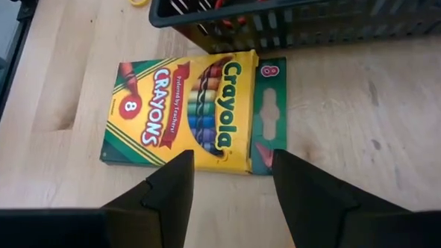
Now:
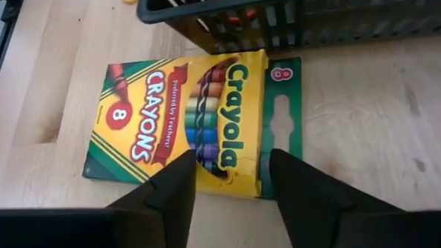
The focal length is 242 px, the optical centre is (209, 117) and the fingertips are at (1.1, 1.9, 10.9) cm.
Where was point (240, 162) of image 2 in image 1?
[234, 143]
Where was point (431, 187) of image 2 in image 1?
[384, 162]
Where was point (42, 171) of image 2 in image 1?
[60, 154]
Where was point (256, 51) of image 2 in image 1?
[248, 51]
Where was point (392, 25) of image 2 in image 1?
[357, 31]
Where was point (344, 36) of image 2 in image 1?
[320, 39]
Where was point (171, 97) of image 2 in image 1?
[176, 90]
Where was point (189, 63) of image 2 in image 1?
[190, 62]
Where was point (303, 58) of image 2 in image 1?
[287, 57]
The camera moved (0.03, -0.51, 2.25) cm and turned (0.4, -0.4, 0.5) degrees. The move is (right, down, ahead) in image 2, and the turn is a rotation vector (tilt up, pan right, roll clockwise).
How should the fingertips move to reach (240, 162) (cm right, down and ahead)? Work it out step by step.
Same point in image 1: (234, 143)
Lens distortion: small
Without the rotation = (234, 143) rotated by (-0.4, 0.4, -0.5) degrees = (236, 145)
Parallax in y = 145 - 162 = -17 px
Pixels from centre = 145 - 117 = 28 px
Depth = (focal length · move down - pixels from centre · move ahead) / parallax = (242 · (-0.51) - 28 · 2.25) / (-17) = (-123.42 - 63) / (-17) = -186.42 / (-17) = 11.0 cm
Right of the camera = (x - centre x) · depth / focal length = (240 - 209) · 11.0 / 242 = 1.4 cm
Down from the camera = (y - centre y) · depth / focal length = (162 - 117) · 11.0 / 242 = 2.0 cm
From the fingertips = (right, down, depth) - fingertips = (1.4, 2.0, 11.0) - (1.1, 1.9, 10.9) = (0.3, 0.1, 0.1) cm
Between the fingers? yes
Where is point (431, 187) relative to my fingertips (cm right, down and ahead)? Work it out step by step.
Same point in image 1: (384, 162)
Lens distortion: small
Without the rotation = (384, 162) rotated by (-0.4, 0.4, -0.5) degrees = (387, 162)
Parallax in x = 387 - 431 = -44 px
Pixels from centre = 387 - 209 = 178 px
Depth = (focal length · move right - pixels from centre · move ahead) / parallax = (242 · 0.03 - 178 · 2.25) / (-44) = (7.26 - 400.5) / (-44) = -393.24 / (-44) = 8.9 cm
Right of the camera = (x - centre x) · depth / focal length = (431 - 209) · 8.9 / 242 = 8.2 cm
Down from the camera = (y - centre y) · depth / focal length = (187 - 117) · 8.9 / 242 = 2.6 cm
From the fingertips = (right, down, depth) - fingertips = (8.2, 2.6, 8.9) - (1.1, 1.9, 10.9) = (7.1, 0.7, -2.0) cm
Between the fingers? no
